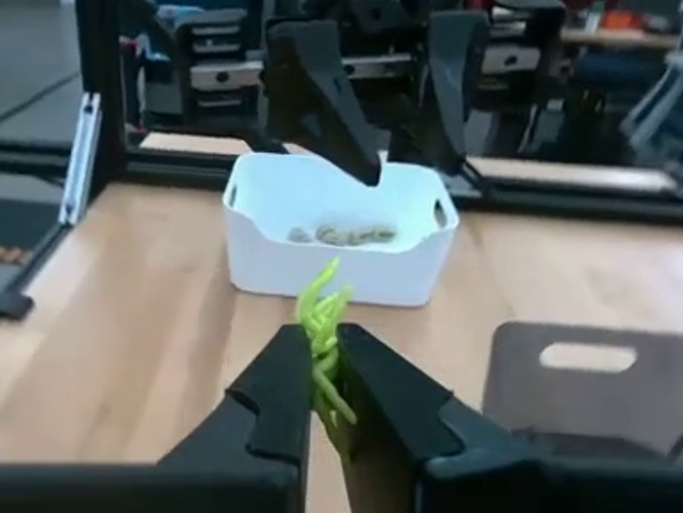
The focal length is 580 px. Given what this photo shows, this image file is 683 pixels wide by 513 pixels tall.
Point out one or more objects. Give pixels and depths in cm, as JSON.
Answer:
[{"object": "lime-green trinket", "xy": [321, 339], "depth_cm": 10.0}]

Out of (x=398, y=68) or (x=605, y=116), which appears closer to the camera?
(x=398, y=68)

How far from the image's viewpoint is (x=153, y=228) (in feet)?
1.924

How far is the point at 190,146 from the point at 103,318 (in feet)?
1.223

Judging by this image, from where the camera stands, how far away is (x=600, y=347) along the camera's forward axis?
37.9cm

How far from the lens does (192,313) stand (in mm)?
469

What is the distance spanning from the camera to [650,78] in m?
2.786

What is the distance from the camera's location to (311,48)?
251 millimetres

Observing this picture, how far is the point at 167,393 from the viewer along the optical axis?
0.389m

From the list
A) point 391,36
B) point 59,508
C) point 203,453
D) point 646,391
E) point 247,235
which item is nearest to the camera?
point 59,508

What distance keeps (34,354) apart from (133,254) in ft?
0.516

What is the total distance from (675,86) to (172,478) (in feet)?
9.058

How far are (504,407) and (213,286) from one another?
10.16 inches

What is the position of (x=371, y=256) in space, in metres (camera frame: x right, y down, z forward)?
(0.023, 0.000, 0.481)

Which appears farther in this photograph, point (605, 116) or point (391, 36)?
point (605, 116)

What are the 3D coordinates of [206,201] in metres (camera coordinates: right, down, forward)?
(-0.155, -0.063, 0.648)

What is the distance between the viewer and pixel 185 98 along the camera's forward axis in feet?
0.913

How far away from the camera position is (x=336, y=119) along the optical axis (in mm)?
239
